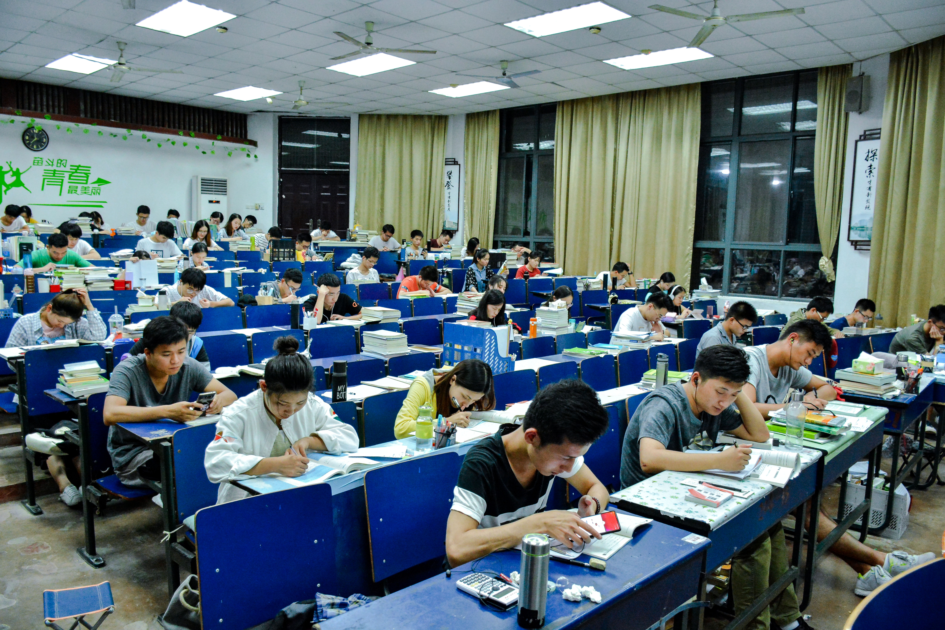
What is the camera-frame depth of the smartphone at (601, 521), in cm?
213.0
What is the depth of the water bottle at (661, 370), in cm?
430.4
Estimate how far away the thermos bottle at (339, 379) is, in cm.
378.0
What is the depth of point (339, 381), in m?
3.741
